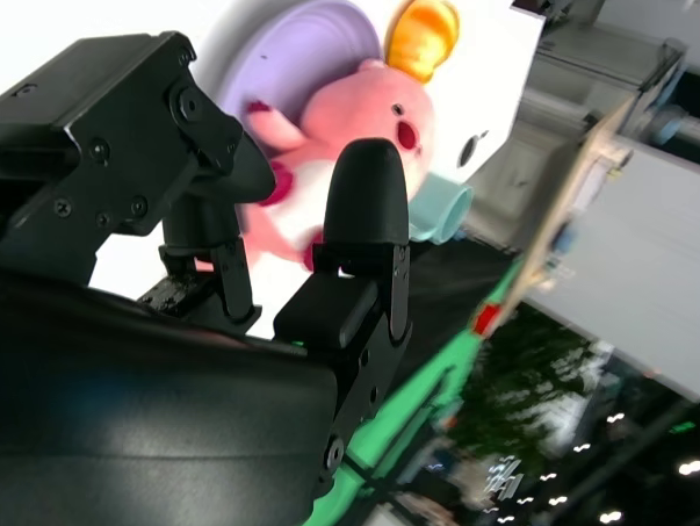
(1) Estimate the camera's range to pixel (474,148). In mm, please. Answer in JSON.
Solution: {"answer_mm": 782}
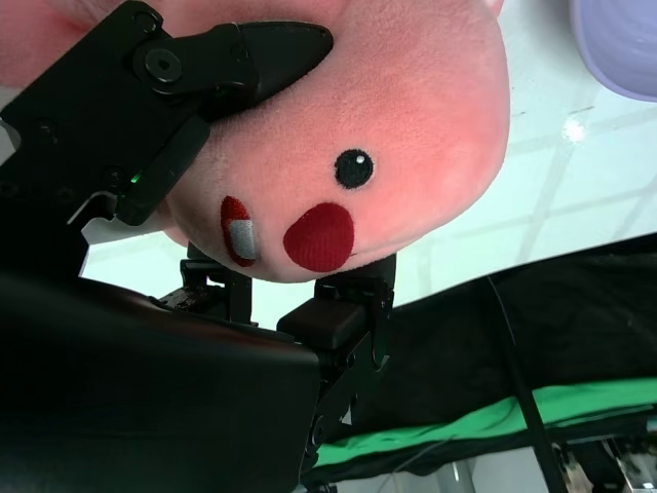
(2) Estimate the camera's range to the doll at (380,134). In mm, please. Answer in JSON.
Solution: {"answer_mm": 94}
